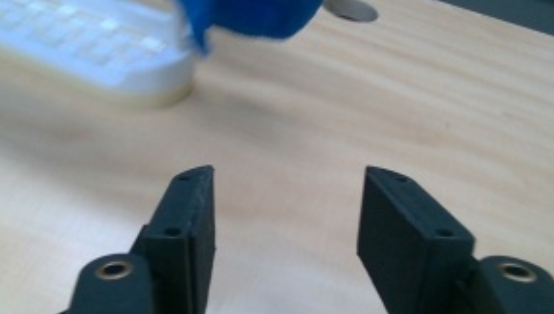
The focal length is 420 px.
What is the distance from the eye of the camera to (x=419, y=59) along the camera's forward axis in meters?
0.333

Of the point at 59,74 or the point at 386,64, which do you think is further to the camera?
the point at 386,64

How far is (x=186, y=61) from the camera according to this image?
8.98 inches

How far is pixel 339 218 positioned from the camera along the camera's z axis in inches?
7.85

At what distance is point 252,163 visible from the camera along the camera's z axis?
21.5 cm

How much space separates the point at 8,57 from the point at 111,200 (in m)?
0.123

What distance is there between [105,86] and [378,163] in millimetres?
151

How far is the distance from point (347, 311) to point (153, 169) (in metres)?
0.109

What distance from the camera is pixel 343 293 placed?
170 millimetres

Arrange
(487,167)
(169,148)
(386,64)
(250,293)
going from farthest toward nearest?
(386,64) → (487,167) → (169,148) → (250,293)

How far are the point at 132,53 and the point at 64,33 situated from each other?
44 millimetres

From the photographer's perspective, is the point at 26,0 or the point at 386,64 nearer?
the point at 26,0

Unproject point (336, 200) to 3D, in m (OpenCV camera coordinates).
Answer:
(0.029, 0.022, 0.207)

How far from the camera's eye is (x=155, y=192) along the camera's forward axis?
190 millimetres

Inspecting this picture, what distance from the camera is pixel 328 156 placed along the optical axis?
23.1 centimetres

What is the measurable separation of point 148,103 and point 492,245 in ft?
0.622

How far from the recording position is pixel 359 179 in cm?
22.1

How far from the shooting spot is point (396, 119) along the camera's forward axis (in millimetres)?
268

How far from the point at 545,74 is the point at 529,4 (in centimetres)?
126.8

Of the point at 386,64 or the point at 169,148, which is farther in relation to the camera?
the point at 386,64

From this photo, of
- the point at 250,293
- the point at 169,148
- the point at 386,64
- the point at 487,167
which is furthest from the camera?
the point at 386,64

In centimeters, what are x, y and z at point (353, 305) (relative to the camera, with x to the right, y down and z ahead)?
(3.1, 5.9, 16.7)

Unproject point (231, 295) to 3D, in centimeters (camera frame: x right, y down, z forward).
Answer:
(-1.8, 5.4, 16.0)
